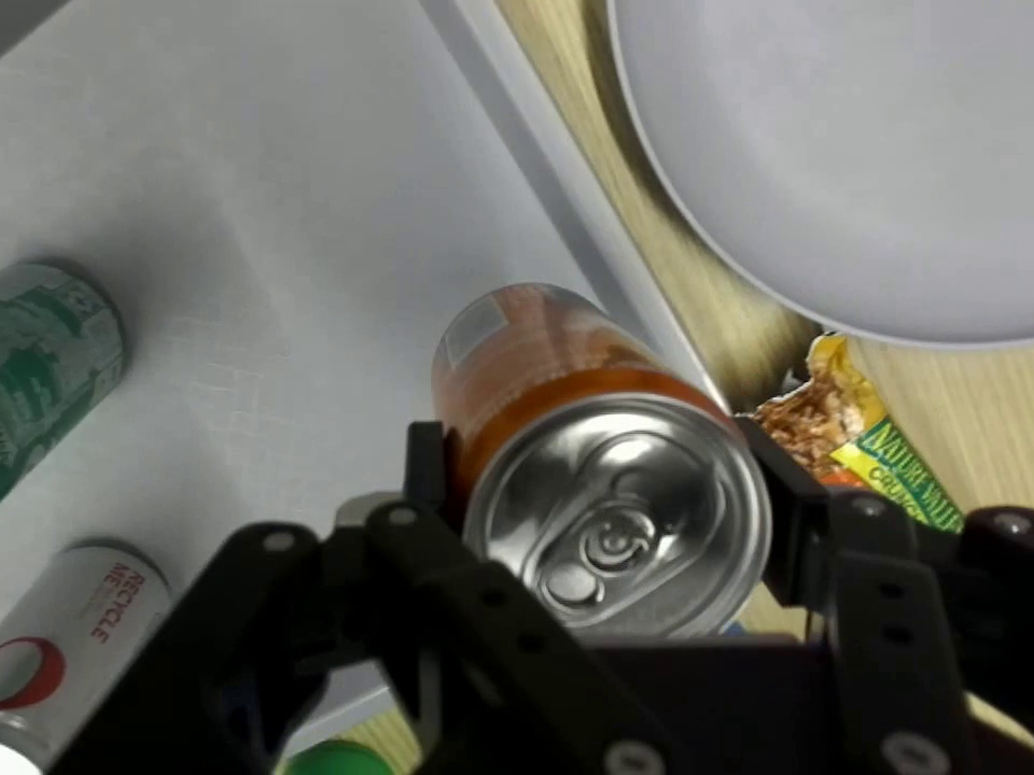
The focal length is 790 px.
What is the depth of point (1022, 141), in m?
0.264
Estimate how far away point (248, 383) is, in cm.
30.2
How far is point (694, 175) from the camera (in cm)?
26.3
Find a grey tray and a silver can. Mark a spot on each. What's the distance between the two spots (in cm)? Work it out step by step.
Grey tray: at (298, 165), depth: about 27.2 cm
Silver can: at (619, 507), depth: about 14.0 cm
Difference in the image plane: about 12.6 cm
Depth difference = 27.2 - 14.0 = 13.2 cm
Total distance = sqrt(difference in the image plane^2 + depth difference^2) = sqrt(12.6^2 + 13.2^2) = 18.2 cm
